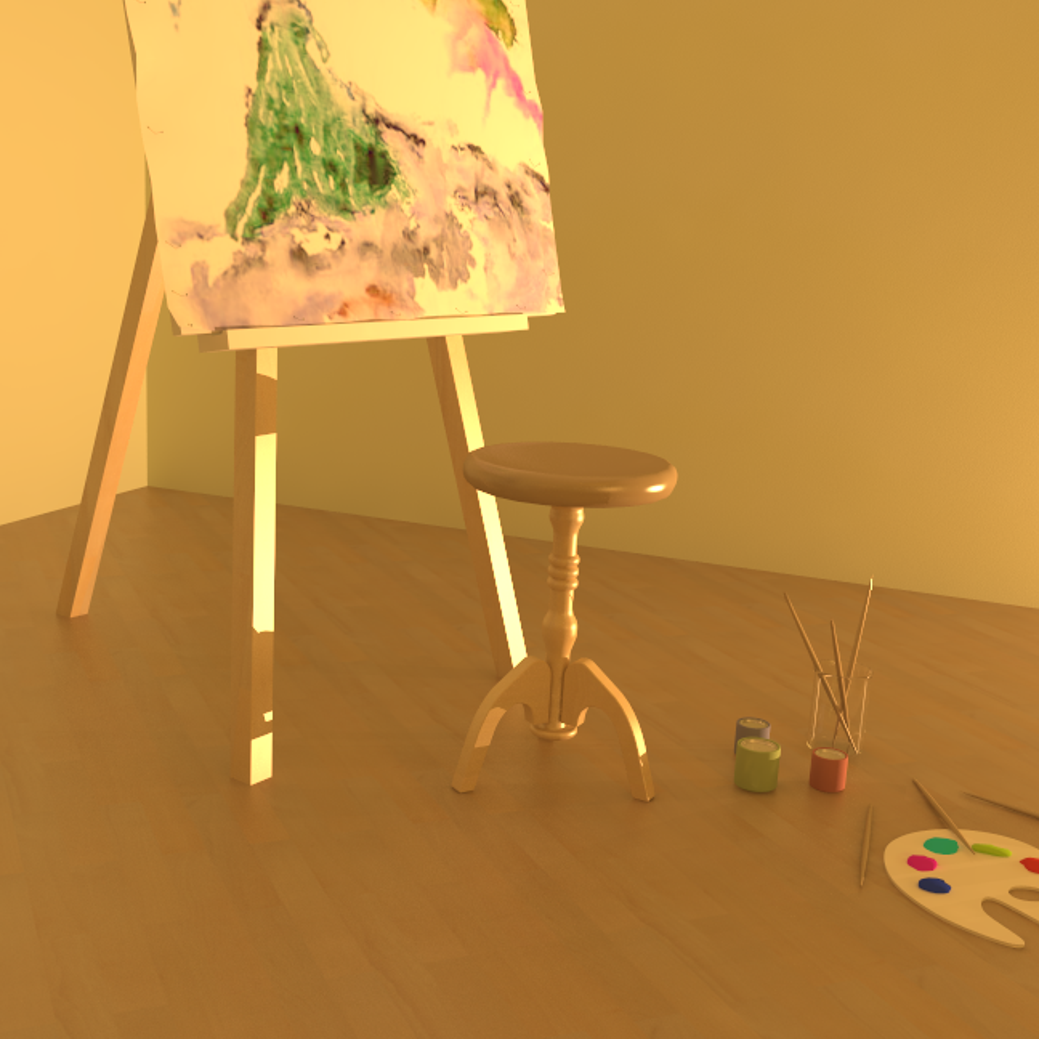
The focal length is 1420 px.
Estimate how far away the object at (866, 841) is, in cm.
221.9
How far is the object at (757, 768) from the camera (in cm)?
242.6
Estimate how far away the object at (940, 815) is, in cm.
233.2
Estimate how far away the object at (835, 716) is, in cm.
259.5
